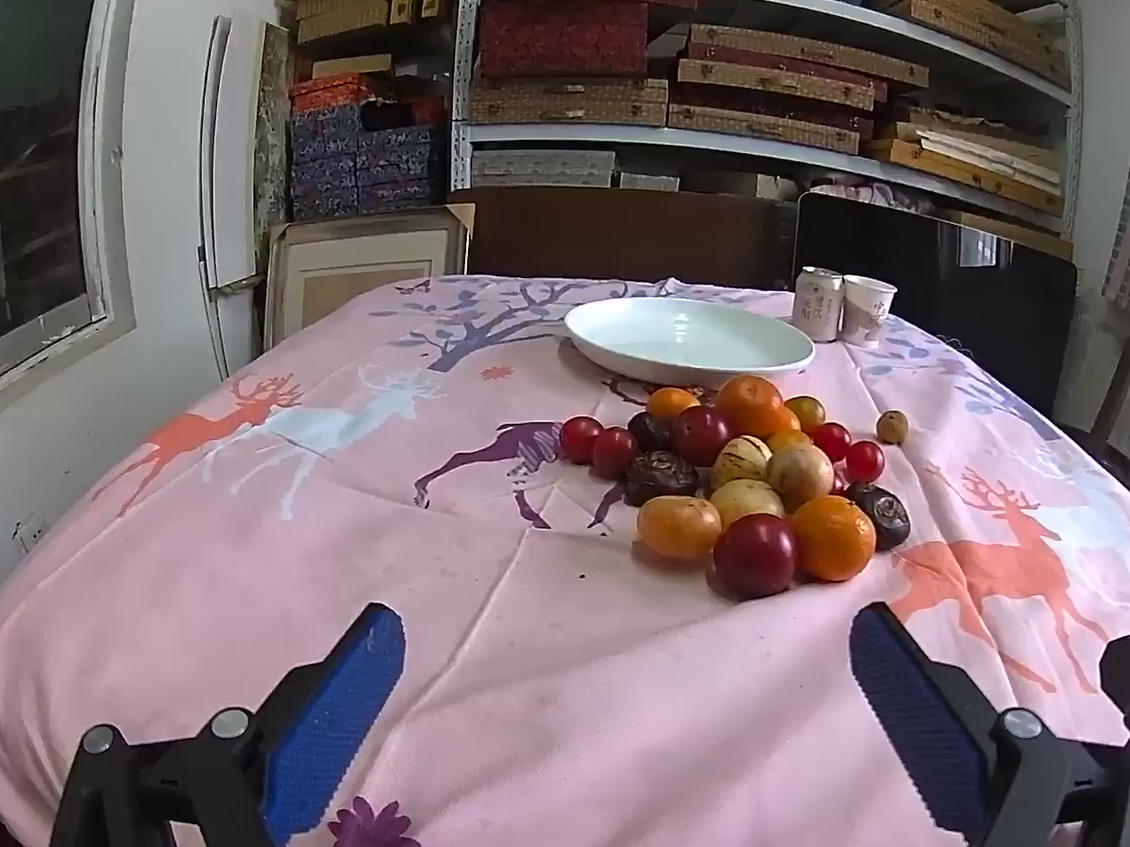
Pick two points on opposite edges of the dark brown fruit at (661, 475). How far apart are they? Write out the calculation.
True size ≈ 4.3 cm
Opposite edges: (625, 483), (695, 469)
Apparent size = √((695 - 625)² + (483 - 469)²) = 71 px
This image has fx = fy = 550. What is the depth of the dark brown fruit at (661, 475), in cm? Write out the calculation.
Depth = focal length × true size / apparent size = 550 × 4.3 / 71 = 33.3 cm
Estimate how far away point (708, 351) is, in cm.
56.8
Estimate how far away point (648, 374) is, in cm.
45.0
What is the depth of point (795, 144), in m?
1.233
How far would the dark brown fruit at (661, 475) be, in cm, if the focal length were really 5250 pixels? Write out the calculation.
Depth = focal length × true size / apparent size = 5250 × 4.3 / 71 = 318.0 cm
